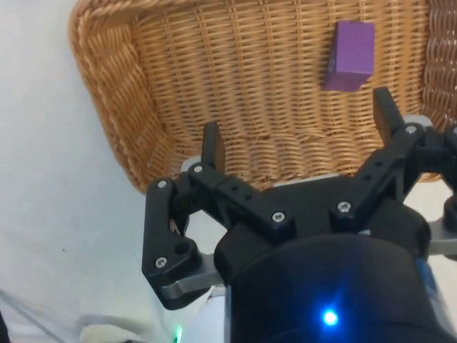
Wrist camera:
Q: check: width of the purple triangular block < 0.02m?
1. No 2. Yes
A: 1
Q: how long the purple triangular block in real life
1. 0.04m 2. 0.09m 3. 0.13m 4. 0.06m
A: 4
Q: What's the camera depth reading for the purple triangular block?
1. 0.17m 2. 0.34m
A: 2
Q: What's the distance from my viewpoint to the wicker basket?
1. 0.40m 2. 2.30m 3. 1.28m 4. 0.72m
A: 1
